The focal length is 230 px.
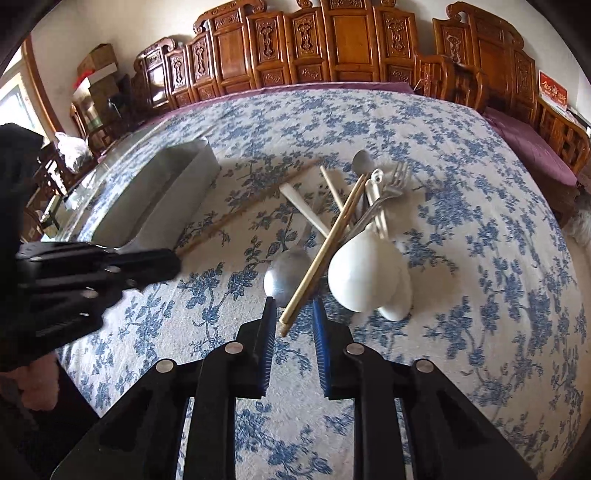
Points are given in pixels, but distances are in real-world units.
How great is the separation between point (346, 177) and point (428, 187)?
105mm

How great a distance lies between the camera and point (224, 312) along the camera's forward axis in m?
0.186

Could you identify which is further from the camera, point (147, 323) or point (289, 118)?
point (289, 118)

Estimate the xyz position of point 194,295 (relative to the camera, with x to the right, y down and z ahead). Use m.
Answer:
(-0.095, 0.044, 0.200)

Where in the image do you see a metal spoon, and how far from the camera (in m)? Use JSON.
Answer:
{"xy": [286, 275], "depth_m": 0.192}

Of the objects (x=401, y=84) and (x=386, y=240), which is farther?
(x=401, y=84)

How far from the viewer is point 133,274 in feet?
0.350

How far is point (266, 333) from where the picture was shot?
8.9 centimetres

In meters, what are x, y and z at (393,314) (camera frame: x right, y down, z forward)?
(0.075, 0.049, 0.155)

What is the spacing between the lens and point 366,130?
0.333 m

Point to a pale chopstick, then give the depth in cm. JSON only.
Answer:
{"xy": [317, 266], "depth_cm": 18.4}

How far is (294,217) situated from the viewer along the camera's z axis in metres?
0.238

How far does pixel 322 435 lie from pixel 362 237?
15.2 centimetres

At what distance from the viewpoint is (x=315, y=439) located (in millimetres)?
115

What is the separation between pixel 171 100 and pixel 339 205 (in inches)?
69.07

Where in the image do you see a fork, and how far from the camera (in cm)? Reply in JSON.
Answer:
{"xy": [397, 177], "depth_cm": 25.2}

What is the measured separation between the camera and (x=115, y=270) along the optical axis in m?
0.098

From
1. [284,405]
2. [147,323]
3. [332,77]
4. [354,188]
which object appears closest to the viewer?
[284,405]

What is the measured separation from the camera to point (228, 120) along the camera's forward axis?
1.544ft

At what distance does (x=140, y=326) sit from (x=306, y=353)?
17.1 centimetres
